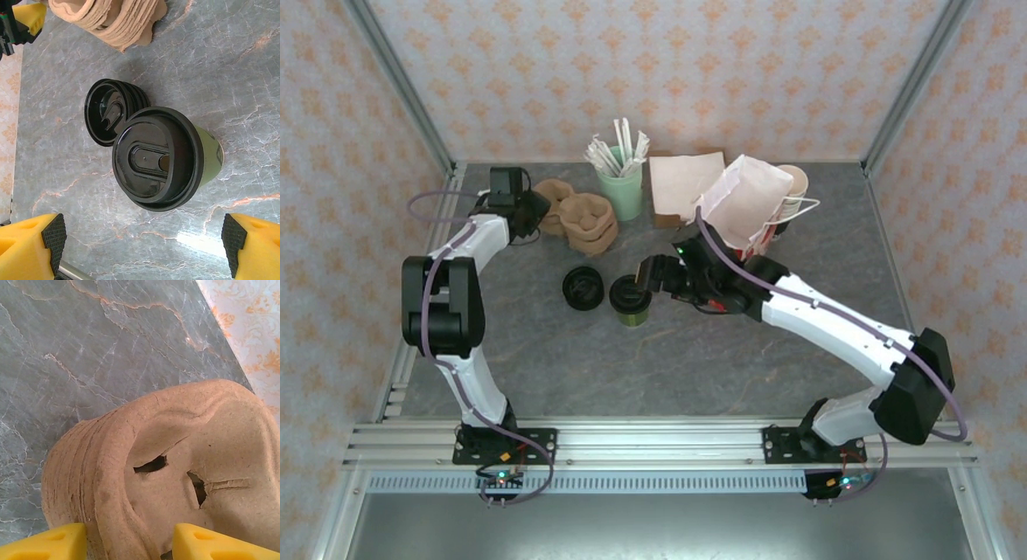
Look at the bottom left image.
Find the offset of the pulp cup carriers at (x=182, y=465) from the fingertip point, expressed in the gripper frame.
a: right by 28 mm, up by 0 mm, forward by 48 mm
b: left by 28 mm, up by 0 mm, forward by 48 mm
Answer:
a
